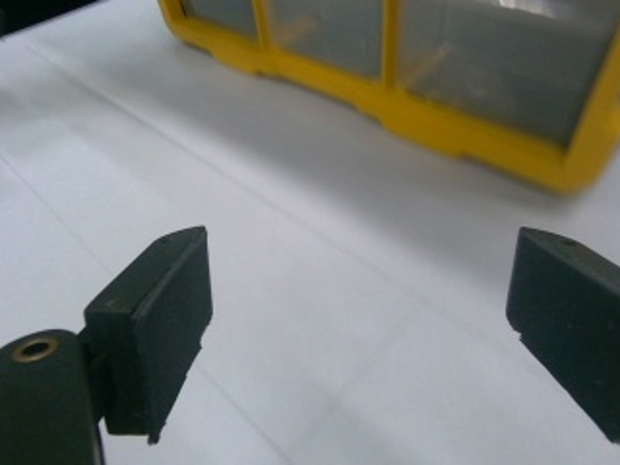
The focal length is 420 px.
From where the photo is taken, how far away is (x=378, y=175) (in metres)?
0.263

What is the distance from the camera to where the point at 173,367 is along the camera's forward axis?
0.078 m

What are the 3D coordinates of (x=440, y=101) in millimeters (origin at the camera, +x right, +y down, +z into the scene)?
(81, -81, 259)

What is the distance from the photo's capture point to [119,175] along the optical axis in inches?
11.58

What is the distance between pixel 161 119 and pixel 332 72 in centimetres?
14.0

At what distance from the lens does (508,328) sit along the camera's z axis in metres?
0.189

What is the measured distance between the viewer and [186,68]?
390mm

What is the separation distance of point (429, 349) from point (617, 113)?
140 millimetres

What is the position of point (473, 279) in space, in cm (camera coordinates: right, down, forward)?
(8.1, 2.4, 20.7)

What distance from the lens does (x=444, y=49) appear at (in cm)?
23.7

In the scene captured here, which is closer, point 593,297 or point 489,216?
point 593,297

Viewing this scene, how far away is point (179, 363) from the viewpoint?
0.265 feet

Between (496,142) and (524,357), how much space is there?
0.118m

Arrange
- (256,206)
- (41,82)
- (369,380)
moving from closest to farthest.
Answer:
(369,380) → (256,206) → (41,82)

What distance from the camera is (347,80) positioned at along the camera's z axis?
0.293 m

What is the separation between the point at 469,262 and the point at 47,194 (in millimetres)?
273
